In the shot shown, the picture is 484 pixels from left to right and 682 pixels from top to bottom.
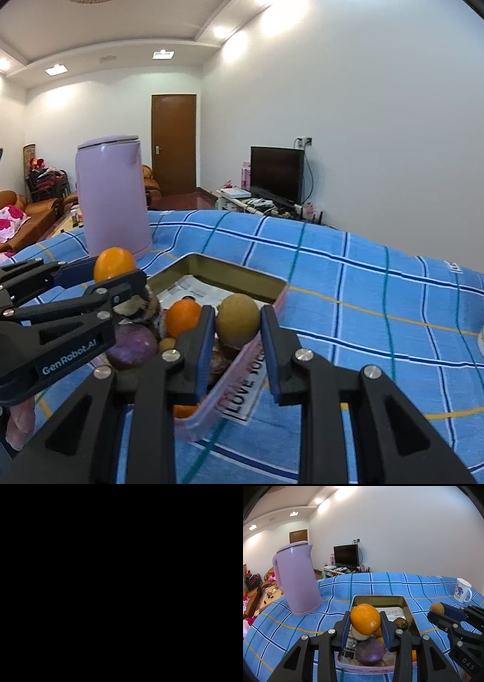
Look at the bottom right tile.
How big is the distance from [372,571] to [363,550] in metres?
0.45

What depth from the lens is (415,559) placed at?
116.4cm

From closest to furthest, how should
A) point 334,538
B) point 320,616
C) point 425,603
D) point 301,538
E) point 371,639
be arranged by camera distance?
point 371,639, point 320,616, point 425,603, point 334,538, point 301,538

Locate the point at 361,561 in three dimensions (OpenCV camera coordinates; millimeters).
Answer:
(-61, -584, 1836)

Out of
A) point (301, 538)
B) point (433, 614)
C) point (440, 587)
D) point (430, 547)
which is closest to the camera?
point (433, 614)

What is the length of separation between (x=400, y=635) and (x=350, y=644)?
0.451ft

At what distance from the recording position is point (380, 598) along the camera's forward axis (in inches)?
10.81

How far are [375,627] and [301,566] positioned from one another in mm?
252

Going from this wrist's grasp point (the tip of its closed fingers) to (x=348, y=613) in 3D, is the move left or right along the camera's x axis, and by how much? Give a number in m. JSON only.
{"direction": "left", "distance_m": 0.019}

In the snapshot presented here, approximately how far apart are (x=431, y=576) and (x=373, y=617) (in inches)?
17.83

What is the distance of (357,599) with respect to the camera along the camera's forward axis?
27.8 centimetres

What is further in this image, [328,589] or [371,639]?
[328,589]

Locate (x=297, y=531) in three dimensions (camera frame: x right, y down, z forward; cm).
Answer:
(-293.3, -257.5, 263.6)

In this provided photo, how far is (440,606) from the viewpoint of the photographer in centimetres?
9.9

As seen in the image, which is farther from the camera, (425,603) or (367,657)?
(425,603)

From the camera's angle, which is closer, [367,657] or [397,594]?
[367,657]

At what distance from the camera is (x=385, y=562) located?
1512mm

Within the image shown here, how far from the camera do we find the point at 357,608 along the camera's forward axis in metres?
0.10

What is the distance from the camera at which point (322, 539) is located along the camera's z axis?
252.3cm

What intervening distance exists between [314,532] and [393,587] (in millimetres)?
3877

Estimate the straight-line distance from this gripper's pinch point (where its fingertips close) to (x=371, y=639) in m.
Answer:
0.05

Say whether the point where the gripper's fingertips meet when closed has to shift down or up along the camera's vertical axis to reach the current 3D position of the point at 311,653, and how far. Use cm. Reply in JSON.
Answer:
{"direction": "down", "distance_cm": 2.1}

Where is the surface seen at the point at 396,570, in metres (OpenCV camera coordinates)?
(0.519, -0.329, 1.442)

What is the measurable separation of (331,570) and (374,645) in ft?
6.87

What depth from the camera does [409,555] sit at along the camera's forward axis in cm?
120.2

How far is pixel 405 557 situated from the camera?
1.25 metres

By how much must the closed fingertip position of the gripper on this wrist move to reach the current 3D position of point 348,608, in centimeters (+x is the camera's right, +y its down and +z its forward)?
(-5.0, 2.4, 15.7)
